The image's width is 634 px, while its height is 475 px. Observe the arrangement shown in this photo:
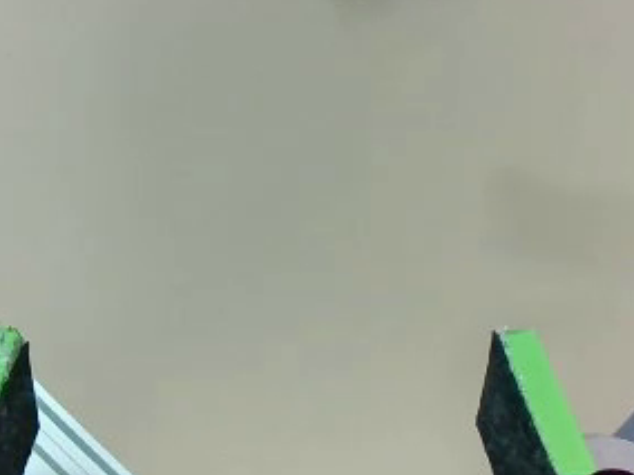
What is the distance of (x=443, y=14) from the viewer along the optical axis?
0.423 m

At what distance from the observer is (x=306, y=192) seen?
43.1 centimetres

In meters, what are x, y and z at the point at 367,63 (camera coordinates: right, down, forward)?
(0.028, -0.092, 0.425)

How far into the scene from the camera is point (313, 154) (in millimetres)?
429

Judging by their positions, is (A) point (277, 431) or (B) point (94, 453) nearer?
(A) point (277, 431)

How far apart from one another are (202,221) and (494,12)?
0.195 meters

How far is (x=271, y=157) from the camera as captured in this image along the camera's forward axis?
1.406 feet

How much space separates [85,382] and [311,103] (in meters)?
0.198

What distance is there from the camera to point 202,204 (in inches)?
16.95

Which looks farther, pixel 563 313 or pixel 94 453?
pixel 94 453

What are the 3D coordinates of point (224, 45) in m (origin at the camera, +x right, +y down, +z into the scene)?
(-0.049, -0.102, 0.423)

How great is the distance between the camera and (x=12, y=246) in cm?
43.2

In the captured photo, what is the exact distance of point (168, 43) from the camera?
422 mm

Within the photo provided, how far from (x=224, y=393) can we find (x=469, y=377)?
135 mm

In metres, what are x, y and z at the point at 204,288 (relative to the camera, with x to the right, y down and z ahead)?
(-0.060, 0.028, 0.435)

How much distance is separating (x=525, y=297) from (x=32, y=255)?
0.273 m

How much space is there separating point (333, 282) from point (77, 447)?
283 mm

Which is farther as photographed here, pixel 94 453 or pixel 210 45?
pixel 94 453

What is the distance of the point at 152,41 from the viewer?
1.385ft

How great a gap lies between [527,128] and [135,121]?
8.37 inches

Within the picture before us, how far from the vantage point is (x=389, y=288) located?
43.6 centimetres
